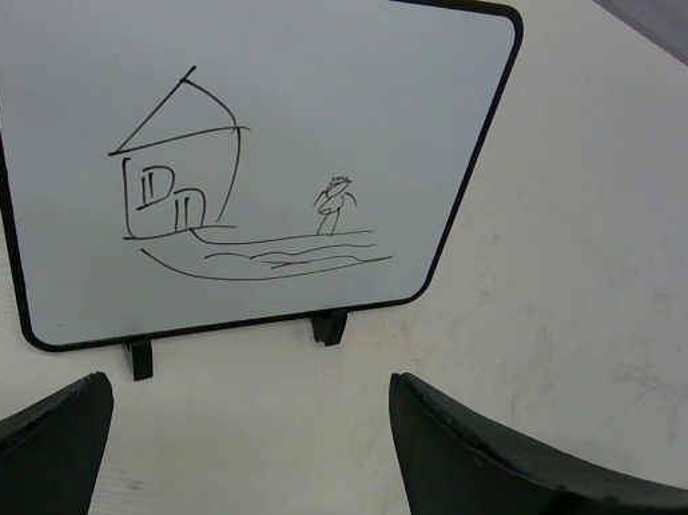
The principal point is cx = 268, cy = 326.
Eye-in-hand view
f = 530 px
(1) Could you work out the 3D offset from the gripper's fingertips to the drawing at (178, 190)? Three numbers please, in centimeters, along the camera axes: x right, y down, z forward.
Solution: -4.5, -9.3, 14.1
